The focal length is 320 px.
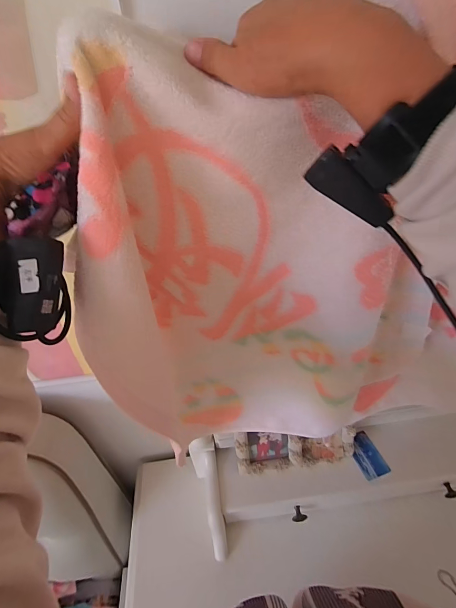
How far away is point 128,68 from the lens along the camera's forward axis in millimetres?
218

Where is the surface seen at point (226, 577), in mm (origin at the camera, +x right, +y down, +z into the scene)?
(-4, 506, 619)

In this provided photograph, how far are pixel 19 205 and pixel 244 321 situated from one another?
10.45 inches

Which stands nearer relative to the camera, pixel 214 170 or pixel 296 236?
pixel 214 170

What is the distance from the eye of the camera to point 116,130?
0.243m

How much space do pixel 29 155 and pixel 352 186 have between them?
0.802 ft

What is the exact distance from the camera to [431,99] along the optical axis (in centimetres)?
17.0

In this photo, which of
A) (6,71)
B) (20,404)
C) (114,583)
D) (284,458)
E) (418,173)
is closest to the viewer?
(418,173)

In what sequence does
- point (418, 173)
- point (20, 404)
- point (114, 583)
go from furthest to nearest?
point (114, 583), point (20, 404), point (418, 173)

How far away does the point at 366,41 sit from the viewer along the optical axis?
0.171m

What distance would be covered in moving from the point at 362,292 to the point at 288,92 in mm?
209

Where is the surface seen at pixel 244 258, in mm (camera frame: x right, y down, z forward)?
(17, -50, 345)

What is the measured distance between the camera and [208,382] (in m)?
0.489

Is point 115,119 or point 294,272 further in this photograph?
point 294,272

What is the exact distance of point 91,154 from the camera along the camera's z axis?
0.729 feet

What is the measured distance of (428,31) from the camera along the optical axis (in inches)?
8.72

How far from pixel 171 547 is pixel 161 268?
621 mm

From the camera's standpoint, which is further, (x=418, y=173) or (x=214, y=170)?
(x=214, y=170)

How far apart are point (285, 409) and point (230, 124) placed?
417mm

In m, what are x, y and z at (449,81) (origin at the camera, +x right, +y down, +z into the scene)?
(0.120, -0.121, 0.170)

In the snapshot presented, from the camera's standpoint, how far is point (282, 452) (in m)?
0.632

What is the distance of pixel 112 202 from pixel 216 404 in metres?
0.382

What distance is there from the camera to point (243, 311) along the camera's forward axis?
39.6 cm
